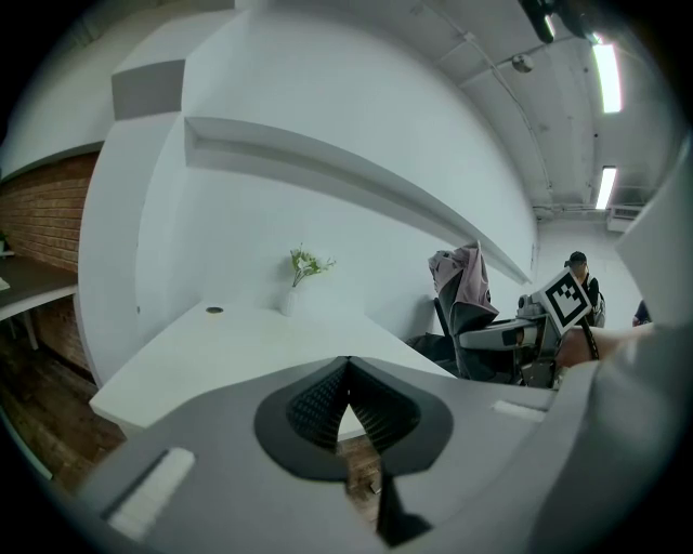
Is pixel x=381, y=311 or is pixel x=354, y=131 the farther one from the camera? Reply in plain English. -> Probably pixel x=381, y=311.
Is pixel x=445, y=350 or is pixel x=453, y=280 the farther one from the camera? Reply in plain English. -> Probably pixel x=445, y=350.
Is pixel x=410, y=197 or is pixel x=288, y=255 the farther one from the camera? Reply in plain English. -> Probably pixel x=410, y=197.
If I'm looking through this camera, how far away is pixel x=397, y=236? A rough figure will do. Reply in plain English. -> Looks like 0.90 m.
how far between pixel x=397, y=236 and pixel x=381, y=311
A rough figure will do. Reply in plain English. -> Looks like 0.45 m.
